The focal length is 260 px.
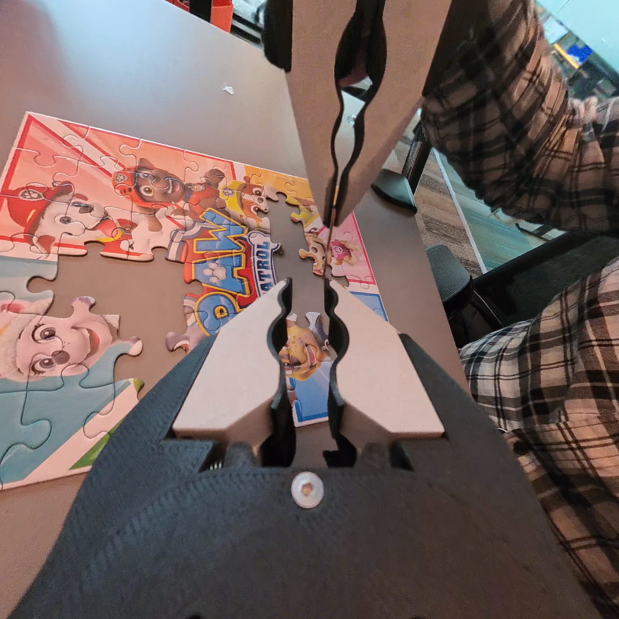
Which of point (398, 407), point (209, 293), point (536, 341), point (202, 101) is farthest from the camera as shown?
point (536, 341)

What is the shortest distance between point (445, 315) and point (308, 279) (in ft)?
0.507

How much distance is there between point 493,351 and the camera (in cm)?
33.8

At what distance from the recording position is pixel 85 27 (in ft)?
0.784

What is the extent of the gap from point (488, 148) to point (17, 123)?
0.378m

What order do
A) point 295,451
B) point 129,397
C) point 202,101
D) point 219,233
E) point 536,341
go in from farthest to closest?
point 536,341 → point 202,101 → point 219,233 → point 295,451 → point 129,397

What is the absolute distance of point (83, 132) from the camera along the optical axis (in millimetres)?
191

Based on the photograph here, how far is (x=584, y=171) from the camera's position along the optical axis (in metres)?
0.255

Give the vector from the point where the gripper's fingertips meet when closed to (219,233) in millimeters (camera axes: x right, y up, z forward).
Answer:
(-70, 44, 50)

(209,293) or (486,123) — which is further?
(486,123)

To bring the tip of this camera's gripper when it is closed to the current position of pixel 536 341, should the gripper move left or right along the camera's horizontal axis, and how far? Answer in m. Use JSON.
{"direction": "right", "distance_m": 0.250}

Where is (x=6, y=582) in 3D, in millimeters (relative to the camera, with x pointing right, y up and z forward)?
(-113, -102, 97)

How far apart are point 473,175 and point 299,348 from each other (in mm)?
277

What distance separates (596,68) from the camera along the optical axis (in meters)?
1.640

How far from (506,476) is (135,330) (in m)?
0.173

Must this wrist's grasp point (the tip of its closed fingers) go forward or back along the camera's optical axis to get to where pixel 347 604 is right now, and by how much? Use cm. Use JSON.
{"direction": "back", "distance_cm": 11.5}

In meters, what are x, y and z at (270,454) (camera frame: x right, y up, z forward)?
(-0.022, -0.084, 0.150)

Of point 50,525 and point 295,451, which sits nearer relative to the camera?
point 50,525

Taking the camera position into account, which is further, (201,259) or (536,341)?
(536,341)

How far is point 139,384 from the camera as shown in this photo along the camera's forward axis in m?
0.139

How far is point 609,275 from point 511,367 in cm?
12.3

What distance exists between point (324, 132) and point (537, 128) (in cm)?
24.9

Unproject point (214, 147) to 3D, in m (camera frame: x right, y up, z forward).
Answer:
(-0.088, 0.149, 0.239)

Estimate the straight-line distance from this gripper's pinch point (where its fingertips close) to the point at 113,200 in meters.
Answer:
0.149

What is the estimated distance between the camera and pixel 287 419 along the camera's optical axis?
162 mm

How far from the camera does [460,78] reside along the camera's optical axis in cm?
20.3

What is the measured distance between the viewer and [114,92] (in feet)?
0.720
